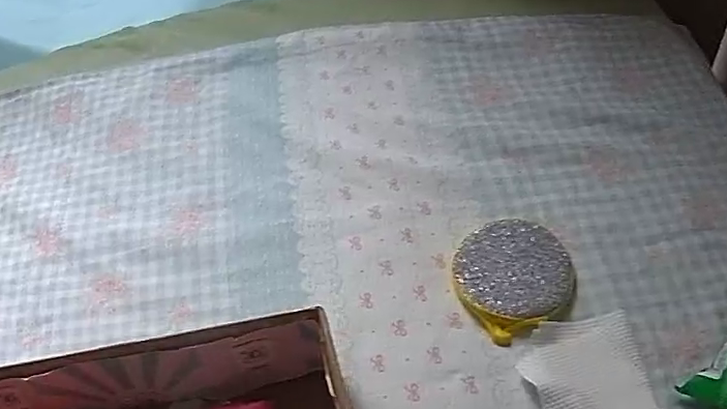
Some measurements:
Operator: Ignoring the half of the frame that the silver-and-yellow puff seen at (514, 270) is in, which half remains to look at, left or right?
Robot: left
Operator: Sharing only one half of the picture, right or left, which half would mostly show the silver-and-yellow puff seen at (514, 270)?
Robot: right
